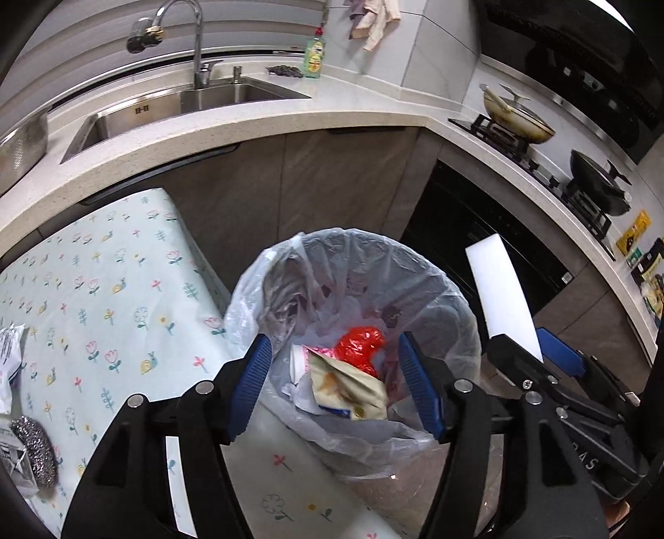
Pick the farther one: the surface at (528, 290) or the surface at (501, 331). Tell me briefly.
=> The surface at (528, 290) is the farther one.
Give the depth of the surface at (429, 304) relative to the camera. Answer in mm. Tell me briefly.
=> Approximately 310 mm.
Not the pixel distance, the real one: how far is the surface at (501, 331) from the surface at (382, 309)? Answer in mm. Tell me briefly.
=> I'd say 263 mm.
